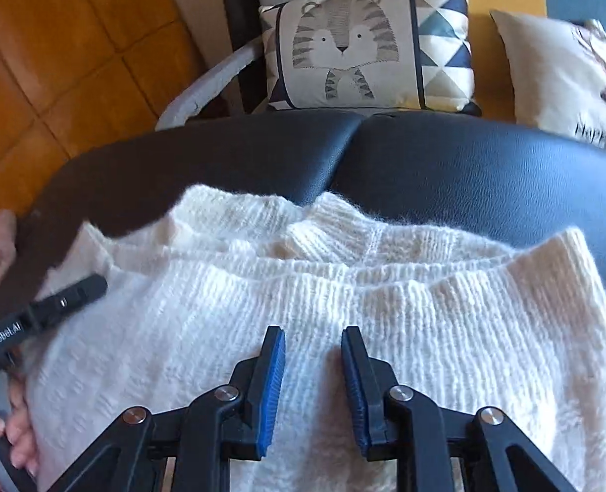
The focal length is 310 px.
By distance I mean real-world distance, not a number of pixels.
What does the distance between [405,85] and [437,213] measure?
49.3cm

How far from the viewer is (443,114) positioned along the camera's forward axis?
0.840ft

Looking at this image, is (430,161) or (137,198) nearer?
(430,161)

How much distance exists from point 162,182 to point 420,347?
325 millimetres

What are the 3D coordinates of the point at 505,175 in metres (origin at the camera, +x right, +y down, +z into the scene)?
(0.153, -0.055, 0.191)

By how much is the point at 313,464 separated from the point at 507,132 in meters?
0.286

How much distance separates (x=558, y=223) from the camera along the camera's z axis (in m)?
0.154

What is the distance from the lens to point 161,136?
42.5cm

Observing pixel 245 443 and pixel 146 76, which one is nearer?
pixel 245 443

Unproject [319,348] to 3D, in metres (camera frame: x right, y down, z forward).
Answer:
(0.007, 0.042, 0.122)

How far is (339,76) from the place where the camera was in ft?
1.960

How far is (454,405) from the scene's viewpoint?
8.8 centimetres

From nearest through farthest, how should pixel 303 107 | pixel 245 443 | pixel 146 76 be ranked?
pixel 245 443 → pixel 303 107 → pixel 146 76

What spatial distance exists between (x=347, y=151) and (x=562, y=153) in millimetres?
200

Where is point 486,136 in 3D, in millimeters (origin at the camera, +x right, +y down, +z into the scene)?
(161, -98, 221)

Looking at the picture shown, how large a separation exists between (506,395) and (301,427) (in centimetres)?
7.7

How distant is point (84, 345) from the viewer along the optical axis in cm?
15.2

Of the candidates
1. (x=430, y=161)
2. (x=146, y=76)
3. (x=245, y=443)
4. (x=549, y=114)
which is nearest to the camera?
(x=245, y=443)

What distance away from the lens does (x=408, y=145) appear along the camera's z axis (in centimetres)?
24.0

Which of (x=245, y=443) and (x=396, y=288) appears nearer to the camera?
(x=245, y=443)

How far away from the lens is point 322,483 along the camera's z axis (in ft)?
0.263

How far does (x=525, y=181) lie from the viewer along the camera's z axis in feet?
0.598

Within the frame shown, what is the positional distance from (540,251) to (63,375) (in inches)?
11.14
